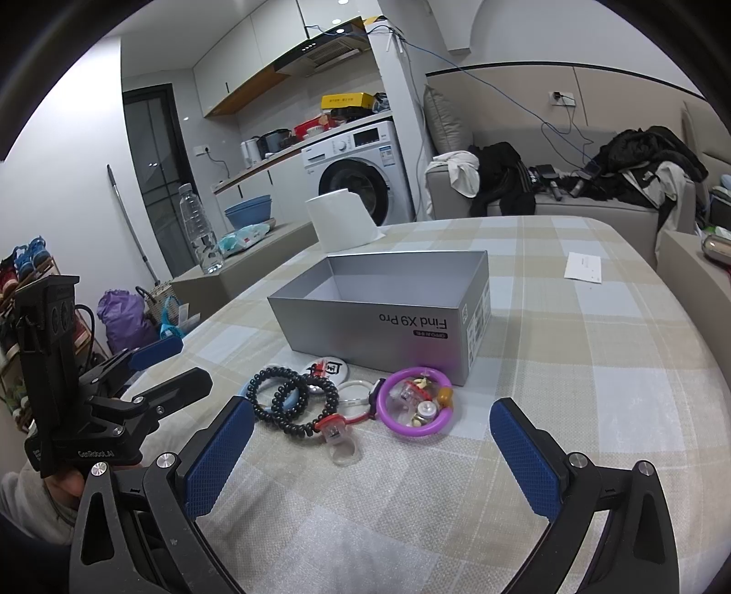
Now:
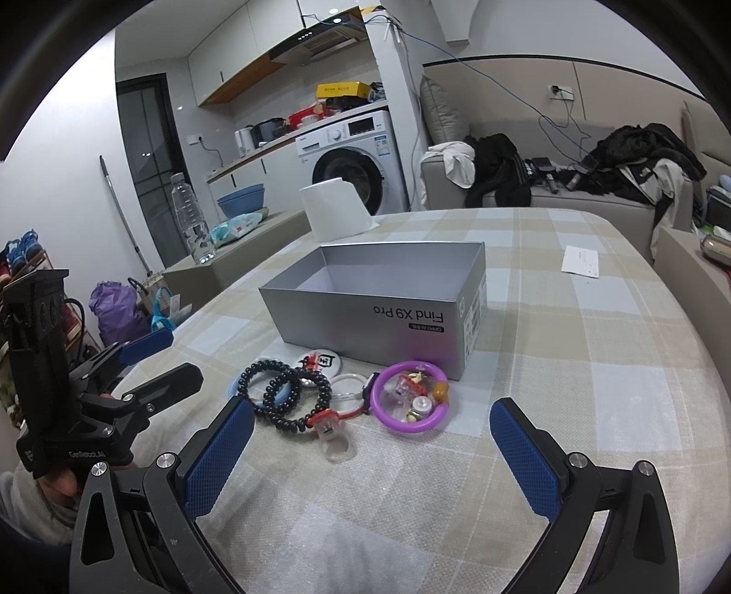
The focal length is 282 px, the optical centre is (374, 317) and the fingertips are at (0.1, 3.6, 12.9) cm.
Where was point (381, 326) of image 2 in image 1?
[387, 333]
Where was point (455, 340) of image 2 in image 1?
[459, 346]
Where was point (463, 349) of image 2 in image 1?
[466, 355]
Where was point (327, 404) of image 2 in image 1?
[334, 409]
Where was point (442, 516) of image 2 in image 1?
[445, 517]
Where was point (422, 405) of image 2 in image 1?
[427, 410]
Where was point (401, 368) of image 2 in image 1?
[406, 374]
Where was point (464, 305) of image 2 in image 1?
[467, 312]
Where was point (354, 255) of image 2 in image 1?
[360, 265]
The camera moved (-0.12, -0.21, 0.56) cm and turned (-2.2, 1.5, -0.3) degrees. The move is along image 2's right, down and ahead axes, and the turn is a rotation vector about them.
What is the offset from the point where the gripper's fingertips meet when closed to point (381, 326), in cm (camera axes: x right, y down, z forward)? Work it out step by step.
In image 1: (387, 333)
Lens distortion: small
Without the rotation = (387, 333) rotated by (2.2, -1.5, 0.3) degrees = (380, 322)
Shift in y = 322 - 326 = -4 px, too small to triangulate
Estimated depth ≈ 19.5 cm
Right of the camera = (x - centre x) × depth / focal length = (381 - 374) × 19.5 / 282 = 0.5 cm
Down from the camera = (y - centre y) × depth / focal length = (326 - 317) × 19.5 / 282 = 0.6 cm
From the fingertips = (right, down, depth) - fingertips = (0.5, 0.6, 19.5) - (0.1, 3.6, 12.9) = (0.4, -3.0, 6.6) cm
Would closing now pinch that exact spot? no
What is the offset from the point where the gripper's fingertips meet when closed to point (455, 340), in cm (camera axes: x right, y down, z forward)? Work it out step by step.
In image 1: (459, 346)
Lens distortion: small
Without the rotation = (459, 346) rotated by (2.2, -1.5, 0.3) degrees = (451, 335)
Shift in y = 335 - 340 = -5 px, too small to triangulate
Estimated depth ≈ 17.2 cm
Right of the camera ≈ 5.1 cm
Down from the camera ≈ 1.4 cm
From the fingertips = (right, down, depth) - fingertips = (5.1, 1.4, 17.2) - (0.1, 3.6, 12.9) = (5.0, -2.2, 4.3) cm
Would closing now pinch that exact spot? no
